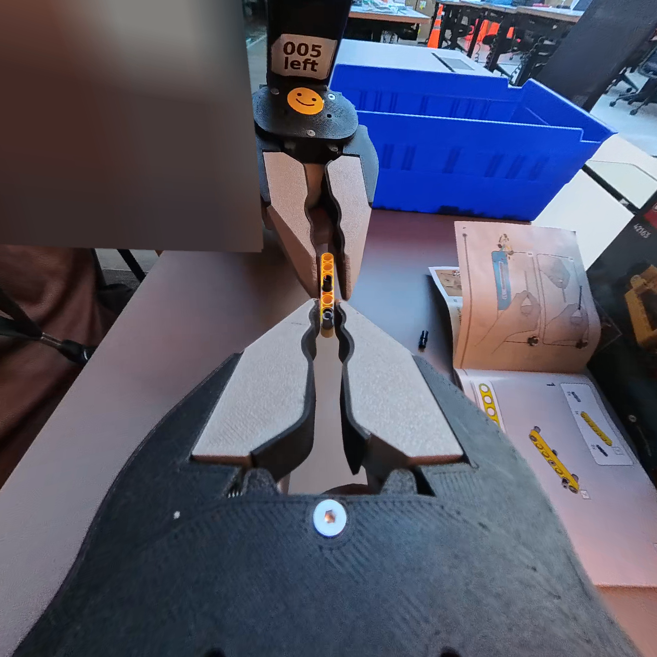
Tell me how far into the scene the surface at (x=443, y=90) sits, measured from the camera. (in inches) 15.7 inches
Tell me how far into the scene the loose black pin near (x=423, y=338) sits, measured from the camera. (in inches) 8.7 inches
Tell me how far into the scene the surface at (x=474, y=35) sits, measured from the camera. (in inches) 141.7 inches
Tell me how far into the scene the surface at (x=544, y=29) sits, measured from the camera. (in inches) 99.4 inches
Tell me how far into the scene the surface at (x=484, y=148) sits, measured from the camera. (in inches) 11.0 inches
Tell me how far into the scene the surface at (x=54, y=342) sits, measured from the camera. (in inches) 9.3 inches
